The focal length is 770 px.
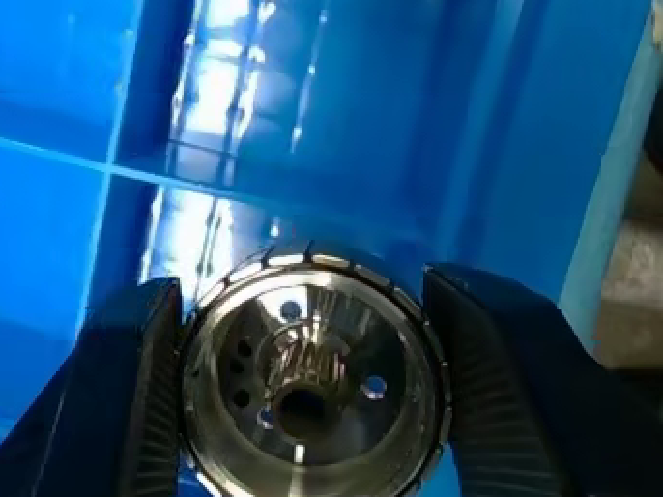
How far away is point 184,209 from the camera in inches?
6.20

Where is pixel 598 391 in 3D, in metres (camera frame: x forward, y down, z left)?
(0.074, 0.013, -0.024)

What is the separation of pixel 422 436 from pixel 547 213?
0.038 m

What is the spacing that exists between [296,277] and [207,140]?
7.4cm

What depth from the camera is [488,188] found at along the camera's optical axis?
11.2 centimetres

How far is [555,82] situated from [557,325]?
0.038 m

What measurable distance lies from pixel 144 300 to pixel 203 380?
1.3cm

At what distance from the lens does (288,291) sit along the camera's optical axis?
0.299 feet

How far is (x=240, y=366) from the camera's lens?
9.3cm

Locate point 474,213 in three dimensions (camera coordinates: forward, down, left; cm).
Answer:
(11.5, -0.5, -2.1)

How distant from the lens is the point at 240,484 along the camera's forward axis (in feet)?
0.314

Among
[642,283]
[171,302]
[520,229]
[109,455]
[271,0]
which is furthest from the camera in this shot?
[642,283]

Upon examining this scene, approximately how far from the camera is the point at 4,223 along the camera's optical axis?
0.158 metres

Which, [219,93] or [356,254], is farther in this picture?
[219,93]

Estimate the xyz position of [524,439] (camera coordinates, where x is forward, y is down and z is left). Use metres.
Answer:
(0.071, 0.017, -0.017)

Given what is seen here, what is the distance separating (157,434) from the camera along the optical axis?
7.6cm

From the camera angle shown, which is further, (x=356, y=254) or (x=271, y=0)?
(x=271, y=0)

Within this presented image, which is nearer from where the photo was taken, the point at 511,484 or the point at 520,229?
the point at 511,484

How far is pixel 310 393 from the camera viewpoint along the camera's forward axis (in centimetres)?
9.3

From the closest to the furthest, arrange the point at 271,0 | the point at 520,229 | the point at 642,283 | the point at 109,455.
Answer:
the point at 109,455 → the point at 520,229 → the point at 271,0 → the point at 642,283

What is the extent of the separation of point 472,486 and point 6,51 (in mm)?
122

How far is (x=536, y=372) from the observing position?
2.94 inches

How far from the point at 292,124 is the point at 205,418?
0.076 metres
